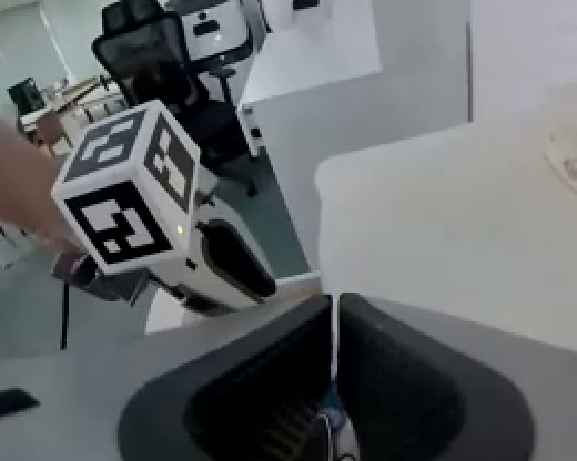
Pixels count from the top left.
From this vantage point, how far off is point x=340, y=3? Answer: 120 centimetres
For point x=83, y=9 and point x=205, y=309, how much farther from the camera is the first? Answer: 370 centimetres
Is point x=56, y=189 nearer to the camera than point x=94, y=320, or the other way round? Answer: point x=56, y=189
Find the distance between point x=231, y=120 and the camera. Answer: 167 centimetres
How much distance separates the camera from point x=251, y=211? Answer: 177 centimetres
